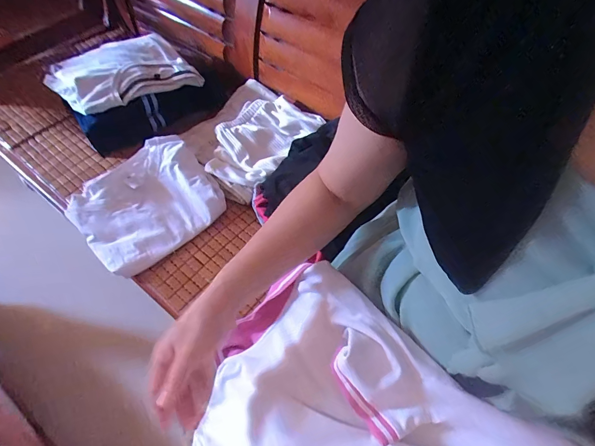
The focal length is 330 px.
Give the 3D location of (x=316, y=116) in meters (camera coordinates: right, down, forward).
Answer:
(0.041, -0.235, 0.722)

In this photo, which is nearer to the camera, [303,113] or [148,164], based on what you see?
[148,164]

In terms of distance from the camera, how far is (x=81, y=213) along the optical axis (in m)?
0.599

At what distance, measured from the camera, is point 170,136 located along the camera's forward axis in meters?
0.661

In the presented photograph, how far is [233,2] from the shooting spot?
2.137ft

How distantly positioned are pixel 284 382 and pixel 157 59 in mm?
724

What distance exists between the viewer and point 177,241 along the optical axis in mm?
590

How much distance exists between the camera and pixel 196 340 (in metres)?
0.335

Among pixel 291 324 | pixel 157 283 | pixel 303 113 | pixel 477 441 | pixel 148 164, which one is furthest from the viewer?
pixel 303 113

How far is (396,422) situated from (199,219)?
0.446m

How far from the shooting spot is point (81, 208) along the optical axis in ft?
1.974

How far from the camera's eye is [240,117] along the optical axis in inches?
28.20

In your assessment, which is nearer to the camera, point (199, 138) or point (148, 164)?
point (148, 164)

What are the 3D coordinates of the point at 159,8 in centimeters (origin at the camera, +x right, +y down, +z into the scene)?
(-37.6, -58.3, 89.4)

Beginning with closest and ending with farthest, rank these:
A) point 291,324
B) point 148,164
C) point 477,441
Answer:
point 477,441
point 291,324
point 148,164

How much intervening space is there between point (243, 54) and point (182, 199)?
1.309 feet

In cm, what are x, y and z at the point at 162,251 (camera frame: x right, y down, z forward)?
(-23.8, 5.1, 57.8)

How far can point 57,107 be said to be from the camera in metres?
0.777

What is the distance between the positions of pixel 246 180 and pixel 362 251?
295 millimetres

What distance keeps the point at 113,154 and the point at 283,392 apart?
0.607m

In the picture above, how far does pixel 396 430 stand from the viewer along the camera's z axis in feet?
1.122

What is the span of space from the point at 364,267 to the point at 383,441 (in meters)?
0.187

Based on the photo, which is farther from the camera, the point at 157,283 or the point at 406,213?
the point at 157,283
